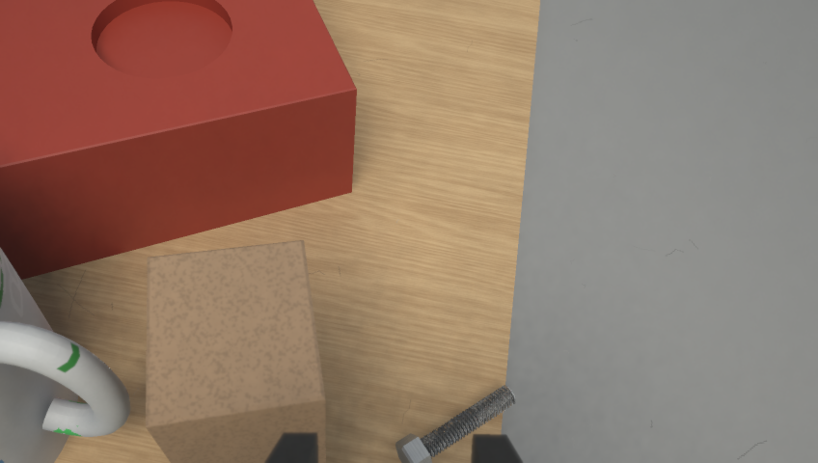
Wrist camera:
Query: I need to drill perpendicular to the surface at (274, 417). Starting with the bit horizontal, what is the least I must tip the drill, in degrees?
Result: 0
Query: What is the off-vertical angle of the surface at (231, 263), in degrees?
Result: 90
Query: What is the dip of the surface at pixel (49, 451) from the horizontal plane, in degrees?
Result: 87
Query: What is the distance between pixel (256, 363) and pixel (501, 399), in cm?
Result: 12
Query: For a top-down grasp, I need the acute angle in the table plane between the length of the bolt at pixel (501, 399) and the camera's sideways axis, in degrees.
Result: 33
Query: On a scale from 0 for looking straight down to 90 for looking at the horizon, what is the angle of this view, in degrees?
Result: 34
